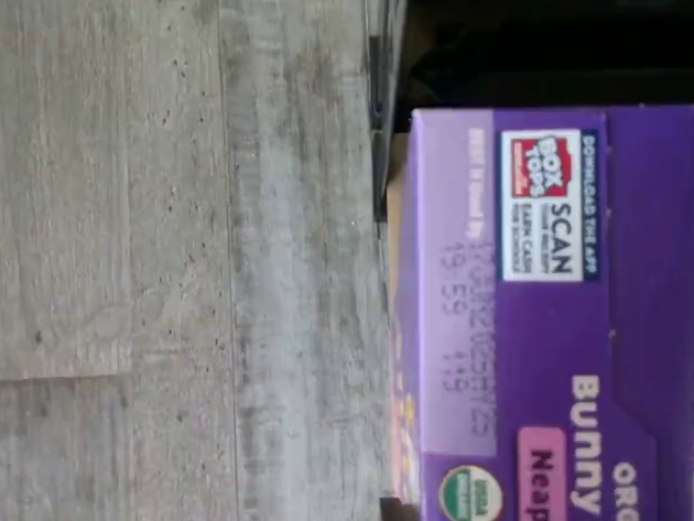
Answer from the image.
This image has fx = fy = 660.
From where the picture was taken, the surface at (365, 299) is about 38 cm away.
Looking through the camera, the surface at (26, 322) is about 38 cm away.
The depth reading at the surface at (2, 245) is 39 cm.
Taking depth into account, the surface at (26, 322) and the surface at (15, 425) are 6 cm apart.
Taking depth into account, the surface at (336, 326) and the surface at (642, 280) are 28 cm apart.
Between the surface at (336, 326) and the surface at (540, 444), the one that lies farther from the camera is the surface at (336, 326).
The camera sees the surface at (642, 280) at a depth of 11 cm.
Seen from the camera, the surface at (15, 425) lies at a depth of 38 cm.
